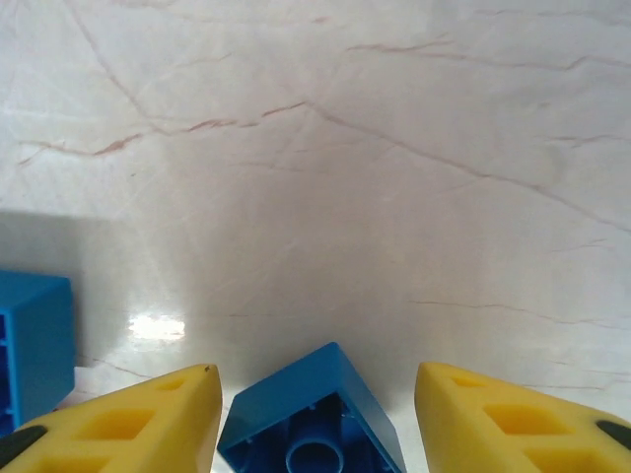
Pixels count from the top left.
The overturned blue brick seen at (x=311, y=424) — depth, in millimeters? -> 85 mm
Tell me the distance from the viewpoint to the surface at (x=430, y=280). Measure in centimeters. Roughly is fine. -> 10 cm
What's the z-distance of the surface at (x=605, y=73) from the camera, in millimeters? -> 85 mm
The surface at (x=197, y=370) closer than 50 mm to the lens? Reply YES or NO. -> NO
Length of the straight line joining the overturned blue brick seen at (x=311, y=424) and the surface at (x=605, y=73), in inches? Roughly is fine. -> 4 in
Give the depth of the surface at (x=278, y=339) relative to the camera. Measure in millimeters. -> 102 mm
